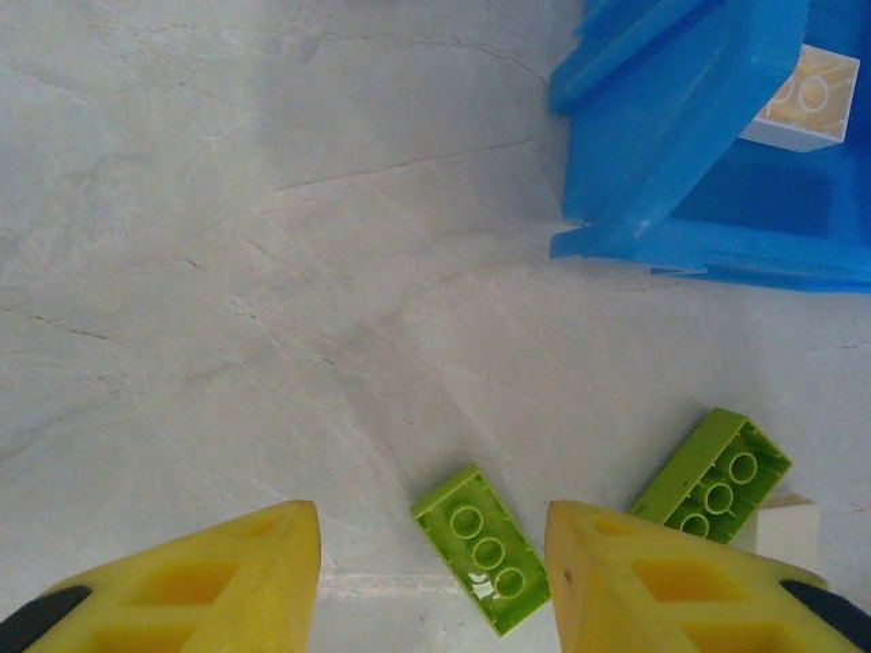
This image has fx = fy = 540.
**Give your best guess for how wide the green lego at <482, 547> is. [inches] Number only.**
1.2

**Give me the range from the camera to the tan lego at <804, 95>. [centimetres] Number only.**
20.3

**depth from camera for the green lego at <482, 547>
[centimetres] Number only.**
20.8

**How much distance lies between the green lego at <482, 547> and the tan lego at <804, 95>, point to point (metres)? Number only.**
0.214

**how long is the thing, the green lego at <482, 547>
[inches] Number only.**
2.6

